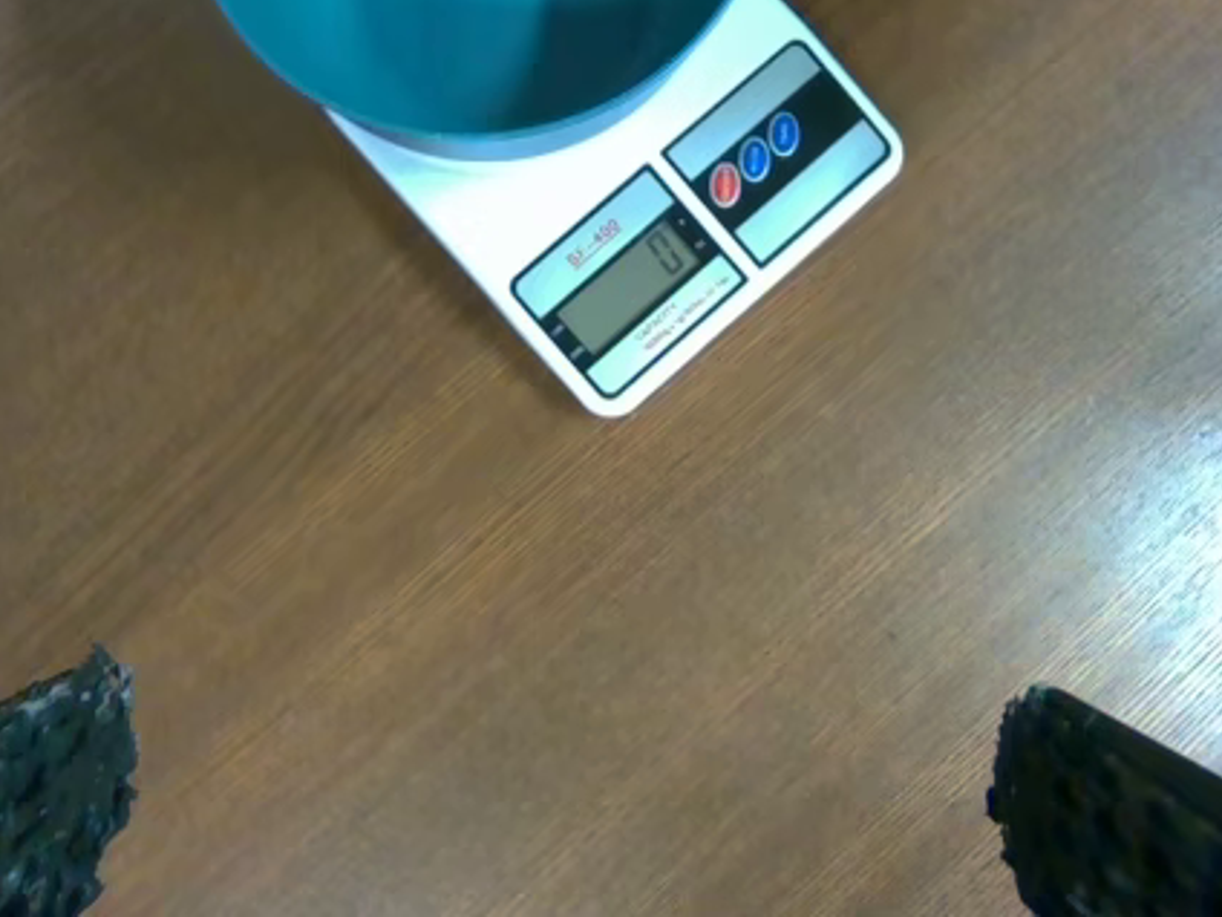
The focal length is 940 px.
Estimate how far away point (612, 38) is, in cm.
32.3
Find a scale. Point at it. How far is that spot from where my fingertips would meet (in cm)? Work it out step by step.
Where the fingertips would meet: at (571, 730), depth ≈ 9.5 cm
Scale: at (626, 235), depth ≈ 33.5 cm
Forward = object depth − fingertip depth = 33.5 − 9.5 = 24.0 cm
Right of the fingertips ≈ 1.7 cm
Down from the fingertips ≈ -9.2 cm
Distance = √(forward² + right² + down²) = √(24.0² + 1.7² + (-9.2)²) = 25.8 cm
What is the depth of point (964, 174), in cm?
35.8
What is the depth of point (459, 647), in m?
0.338
